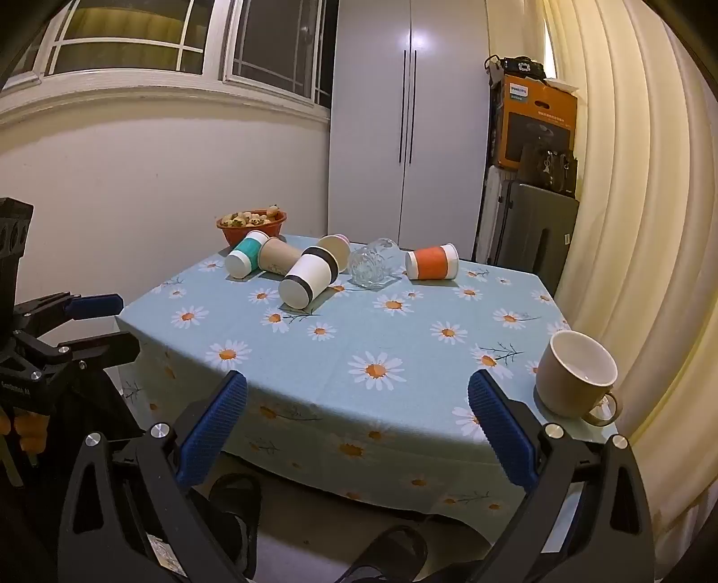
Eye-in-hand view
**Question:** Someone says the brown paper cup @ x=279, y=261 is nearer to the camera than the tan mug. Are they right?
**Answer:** no

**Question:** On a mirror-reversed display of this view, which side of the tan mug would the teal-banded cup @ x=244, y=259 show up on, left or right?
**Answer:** right

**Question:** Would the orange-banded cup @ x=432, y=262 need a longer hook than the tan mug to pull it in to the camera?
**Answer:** yes

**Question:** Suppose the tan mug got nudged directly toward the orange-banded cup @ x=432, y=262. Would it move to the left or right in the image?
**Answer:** left

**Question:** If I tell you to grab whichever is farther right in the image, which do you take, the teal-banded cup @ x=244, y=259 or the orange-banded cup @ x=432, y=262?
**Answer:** the orange-banded cup

